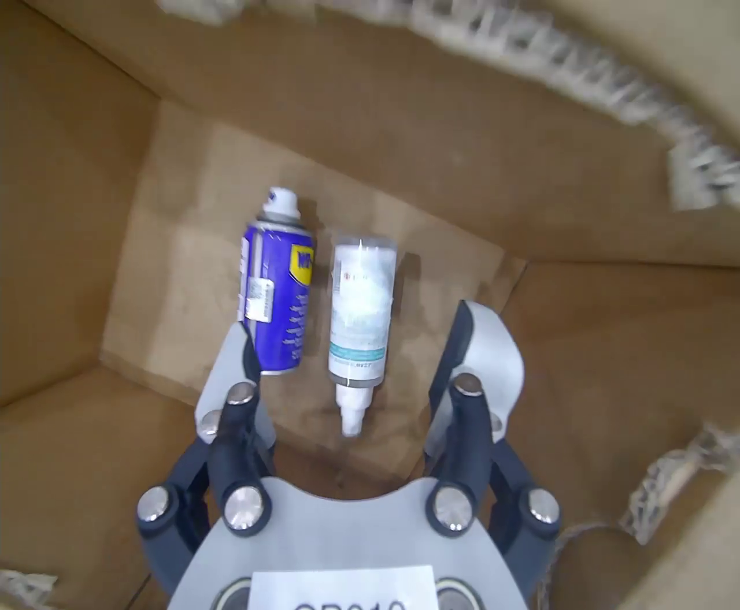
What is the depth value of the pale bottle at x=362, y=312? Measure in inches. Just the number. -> 6.6
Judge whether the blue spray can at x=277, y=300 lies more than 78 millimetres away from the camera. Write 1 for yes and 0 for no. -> 1
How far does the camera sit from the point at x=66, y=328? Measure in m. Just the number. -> 0.189
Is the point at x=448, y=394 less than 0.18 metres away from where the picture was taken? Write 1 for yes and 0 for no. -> 1
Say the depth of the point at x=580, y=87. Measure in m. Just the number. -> 0.052
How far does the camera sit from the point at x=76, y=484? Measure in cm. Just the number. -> 15.0
